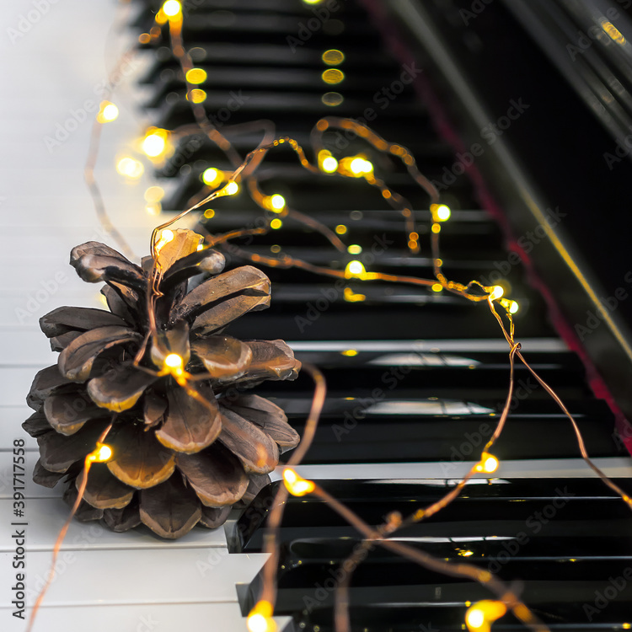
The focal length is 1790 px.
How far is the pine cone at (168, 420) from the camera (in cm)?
37.3
